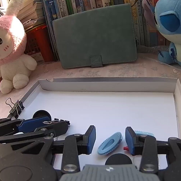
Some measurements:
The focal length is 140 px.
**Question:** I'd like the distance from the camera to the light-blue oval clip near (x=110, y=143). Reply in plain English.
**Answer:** Around 167 millimeters.

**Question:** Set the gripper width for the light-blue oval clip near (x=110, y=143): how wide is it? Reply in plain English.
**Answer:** Maybe 18 millimeters.

